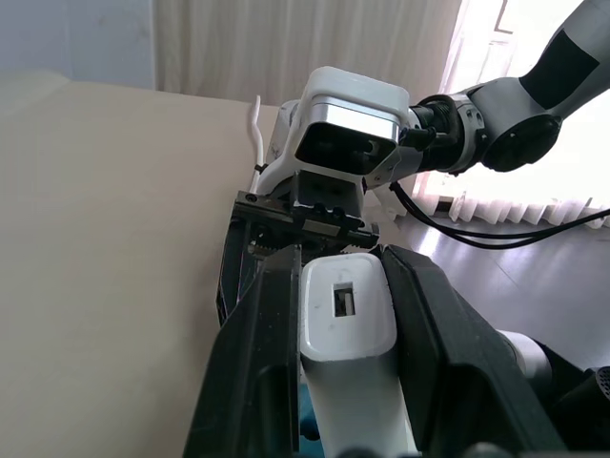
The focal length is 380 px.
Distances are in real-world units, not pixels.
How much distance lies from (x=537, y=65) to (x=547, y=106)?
3.4cm

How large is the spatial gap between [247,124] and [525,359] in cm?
43.3

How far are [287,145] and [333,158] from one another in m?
0.025

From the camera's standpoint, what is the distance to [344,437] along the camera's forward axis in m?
0.088

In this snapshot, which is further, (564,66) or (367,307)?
(564,66)

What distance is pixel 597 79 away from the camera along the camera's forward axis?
0.259 m

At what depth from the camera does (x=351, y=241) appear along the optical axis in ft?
0.640

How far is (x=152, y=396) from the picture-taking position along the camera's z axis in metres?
0.160

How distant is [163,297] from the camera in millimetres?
214

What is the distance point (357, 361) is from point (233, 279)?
0.325 feet

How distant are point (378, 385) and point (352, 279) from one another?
2.4 centimetres

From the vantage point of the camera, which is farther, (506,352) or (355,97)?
(355,97)

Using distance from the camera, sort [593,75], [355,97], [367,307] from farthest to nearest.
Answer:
[593,75], [355,97], [367,307]

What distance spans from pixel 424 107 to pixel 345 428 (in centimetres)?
27.4

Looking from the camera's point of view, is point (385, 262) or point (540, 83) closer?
point (385, 262)

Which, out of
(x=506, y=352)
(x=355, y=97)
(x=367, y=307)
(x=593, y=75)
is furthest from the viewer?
(x=593, y=75)

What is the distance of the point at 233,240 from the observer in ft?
0.582

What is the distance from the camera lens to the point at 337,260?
9.5cm

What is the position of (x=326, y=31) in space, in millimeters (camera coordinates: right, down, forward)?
(78, -715, 1338)

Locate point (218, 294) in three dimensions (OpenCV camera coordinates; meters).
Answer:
(-0.037, 0.028, 0.162)

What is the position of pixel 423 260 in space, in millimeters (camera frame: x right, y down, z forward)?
(26, 7, 83)

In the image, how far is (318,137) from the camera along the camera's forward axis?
0.548 feet

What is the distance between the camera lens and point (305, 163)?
190 mm
